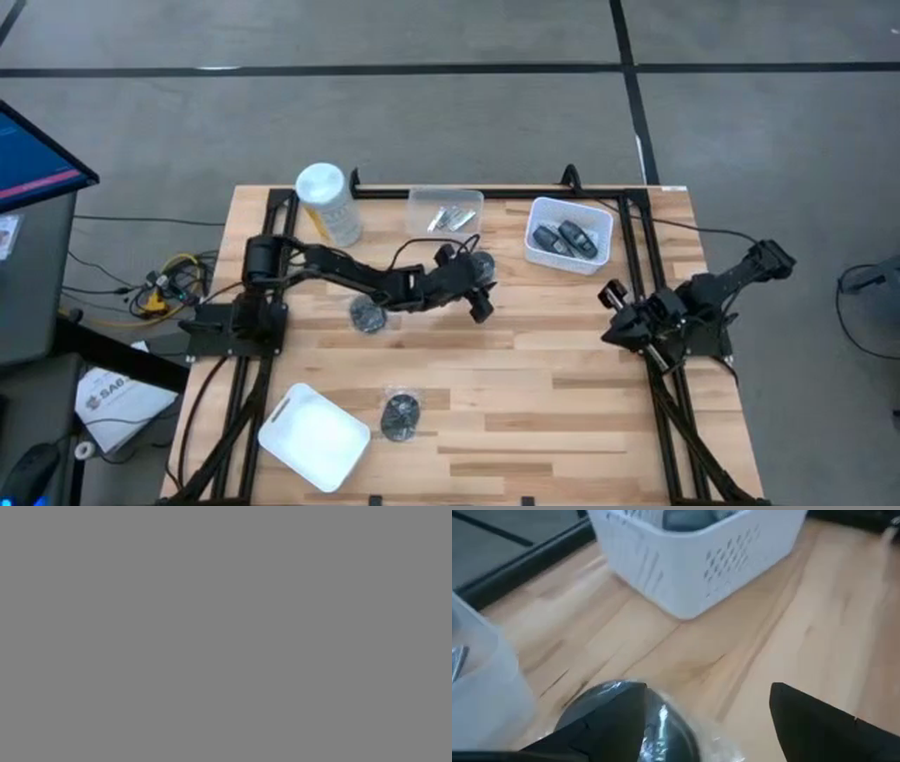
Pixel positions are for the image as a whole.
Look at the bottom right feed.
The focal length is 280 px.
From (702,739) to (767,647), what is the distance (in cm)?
9.5

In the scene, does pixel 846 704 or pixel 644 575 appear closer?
pixel 846 704

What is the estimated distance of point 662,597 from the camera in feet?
0.790

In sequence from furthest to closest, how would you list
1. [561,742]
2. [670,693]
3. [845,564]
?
[845,564] → [670,693] → [561,742]

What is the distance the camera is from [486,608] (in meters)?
0.278

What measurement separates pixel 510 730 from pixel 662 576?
152 millimetres

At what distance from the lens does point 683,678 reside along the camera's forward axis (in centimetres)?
21.1

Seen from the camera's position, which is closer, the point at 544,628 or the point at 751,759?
the point at 751,759

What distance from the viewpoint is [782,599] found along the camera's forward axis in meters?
0.268

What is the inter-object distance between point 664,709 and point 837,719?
0.132 metres

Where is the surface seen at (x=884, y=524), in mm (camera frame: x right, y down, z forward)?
(252, -135, 330)

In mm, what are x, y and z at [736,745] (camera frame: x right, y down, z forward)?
(38, 69, 173)

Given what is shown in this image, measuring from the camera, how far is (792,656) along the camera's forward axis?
0.219 meters

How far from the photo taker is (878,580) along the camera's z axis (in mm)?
278

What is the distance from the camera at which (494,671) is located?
0.581ft

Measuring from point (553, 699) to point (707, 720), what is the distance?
0.112m

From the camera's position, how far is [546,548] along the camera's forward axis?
1.073 feet

